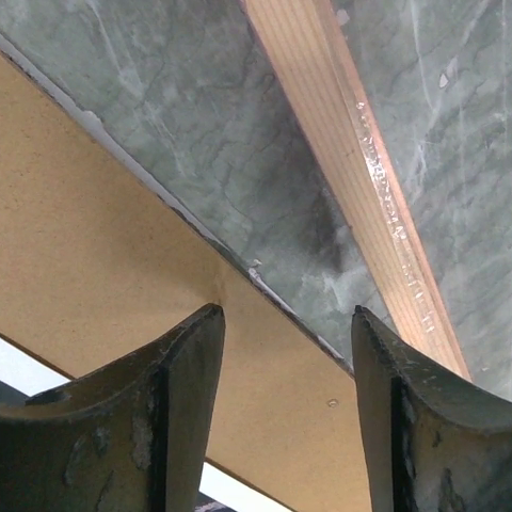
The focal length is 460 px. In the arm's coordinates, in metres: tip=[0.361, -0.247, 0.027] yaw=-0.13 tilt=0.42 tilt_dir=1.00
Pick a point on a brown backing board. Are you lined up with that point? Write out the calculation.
Brown backing board: pixel (2, 212)
Where the gripper would land: (279, 287)
Offset right in the picture ~ -0.077 m
Offset up in the picture ~ 0.037 m
Picture right, in the arm's axes = (cos(yaw), sin(yaw)) = (cos(-0.13), sin(-0.13)) = (0.992, -0.130)
Picture up, in the arm's axes = (-sin(yaw), cos(yaw)) = (0.130, 0.992)
Move = offset right * picture right + offset up * picture up = -0.077 * (0.992, -0.130) + 0.037 * (0.130, 0.992) = (-0.072, 0.047) m
Target = tip + move = (0.361, -0.247) + (-0.072, 0.047) = (0.289, -0.200) m
Length of the move = sqrt((-0.072)**2 + 0.047**2) = 0.086 m
Lined up (within 0.02 m)? 0.086 >= 0.02, so no
